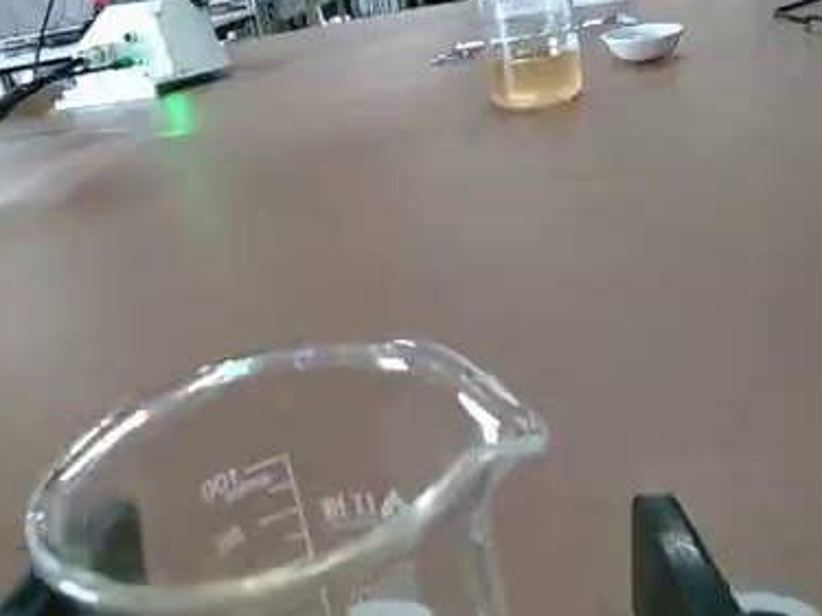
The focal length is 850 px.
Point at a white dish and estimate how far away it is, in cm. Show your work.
Pixel: (636, 44)
Edge pixels: (606, 43), (678, 43)
Size in pixels = 678 − 606 = 72 px
True size ≈ 5.9 cm
Distance = focal length × true size ÷ size in pixels = 850 × 5.9 ÷ 72 = 69.7 cm
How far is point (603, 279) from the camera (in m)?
0.315
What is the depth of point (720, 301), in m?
0.284
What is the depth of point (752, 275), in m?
0.298
